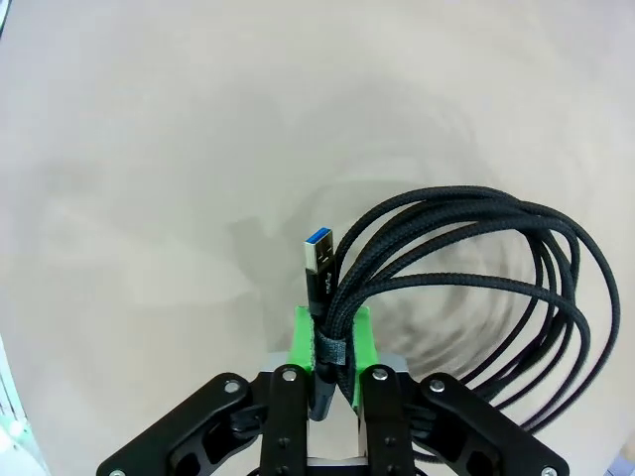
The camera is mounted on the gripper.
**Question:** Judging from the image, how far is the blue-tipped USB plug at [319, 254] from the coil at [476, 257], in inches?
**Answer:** 3.9 in.

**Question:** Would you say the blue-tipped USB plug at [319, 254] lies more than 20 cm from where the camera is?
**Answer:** Nope.

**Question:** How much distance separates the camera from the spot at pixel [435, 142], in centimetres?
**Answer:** 16.4 cm.

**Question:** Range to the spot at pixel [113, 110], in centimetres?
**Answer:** 14.9 cm.

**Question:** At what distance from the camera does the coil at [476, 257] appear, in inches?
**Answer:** 7.1 in.

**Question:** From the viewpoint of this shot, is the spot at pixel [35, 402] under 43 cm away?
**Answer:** Yep.

